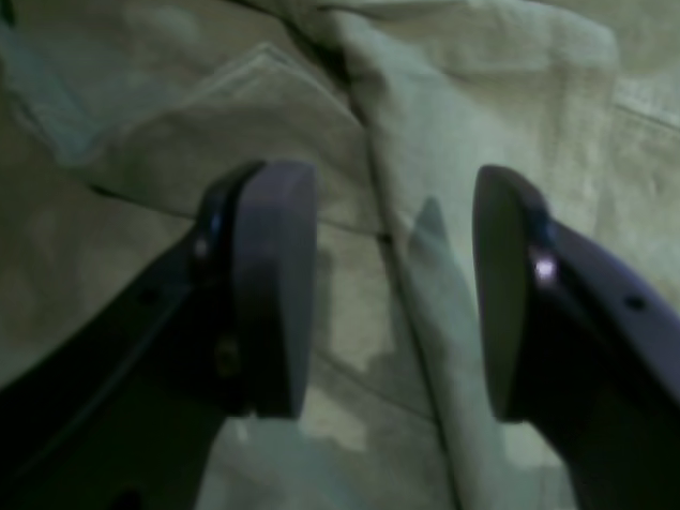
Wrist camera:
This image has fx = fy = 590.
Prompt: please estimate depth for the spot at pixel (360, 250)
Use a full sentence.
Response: From where the picture was taken, the spot at pixel (360, 250) is about 16.6 cm away.

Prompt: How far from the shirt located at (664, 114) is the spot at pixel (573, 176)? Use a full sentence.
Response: The distance from the spot at pixel (573, 176) to the shirt located at (664, 114) is 2.6 cm.

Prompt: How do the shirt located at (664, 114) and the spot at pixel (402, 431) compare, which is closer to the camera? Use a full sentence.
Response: From the camera's viewpoint, the closer of the shirt located at (664, 114) and the spot at pixel (402, 431) is the shirt located at (664, 114).

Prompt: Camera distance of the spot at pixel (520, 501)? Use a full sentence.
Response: The spot at pixel (520, 501) appears at a camera distance of 14.6 cm.

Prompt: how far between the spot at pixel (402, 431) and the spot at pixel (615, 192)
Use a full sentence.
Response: The direct distance between the spot at pixel (402, 431) and the spot at pixel (615, 192) works out to 8.9 cm.

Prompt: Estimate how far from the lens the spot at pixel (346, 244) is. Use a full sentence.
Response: The distance from the camera to the spot at pixel (346, 244) is 16.6 cm.

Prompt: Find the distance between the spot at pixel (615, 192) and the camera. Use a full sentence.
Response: From the viewpoint of this photo, the spot at pixel (615, 192) is 14.5 cm away.

